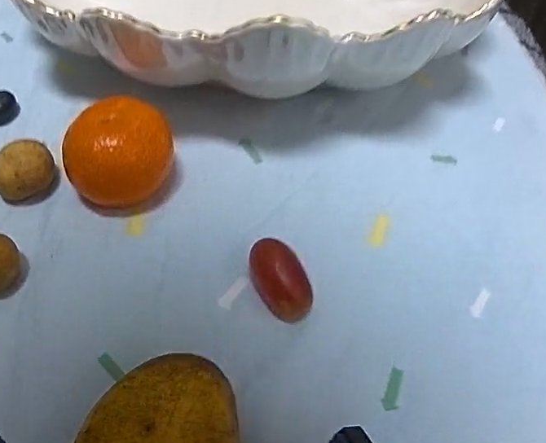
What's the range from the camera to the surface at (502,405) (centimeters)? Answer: Looks like 16.0 cm.
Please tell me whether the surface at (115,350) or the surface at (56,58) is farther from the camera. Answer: The more distant is the surface at (56,58).
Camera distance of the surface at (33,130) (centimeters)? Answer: About 22.3 cm from the camera.
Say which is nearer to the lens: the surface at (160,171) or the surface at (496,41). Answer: The surface at (160,171) is closer to the camera.
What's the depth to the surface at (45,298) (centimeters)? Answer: 17.0 cm.
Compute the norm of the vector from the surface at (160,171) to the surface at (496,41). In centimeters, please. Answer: Around 24.6 cm, point to point.
